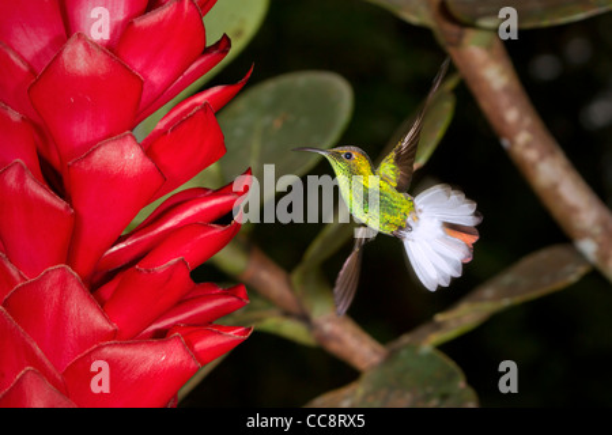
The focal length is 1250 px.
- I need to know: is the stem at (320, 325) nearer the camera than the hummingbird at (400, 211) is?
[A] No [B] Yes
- A
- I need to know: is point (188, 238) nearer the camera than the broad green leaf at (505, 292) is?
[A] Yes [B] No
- A
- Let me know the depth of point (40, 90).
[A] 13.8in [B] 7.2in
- A
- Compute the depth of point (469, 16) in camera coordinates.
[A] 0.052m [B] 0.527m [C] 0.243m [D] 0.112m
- B
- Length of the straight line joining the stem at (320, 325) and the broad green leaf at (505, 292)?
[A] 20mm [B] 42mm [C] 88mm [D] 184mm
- C
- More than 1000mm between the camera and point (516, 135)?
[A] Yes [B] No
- B
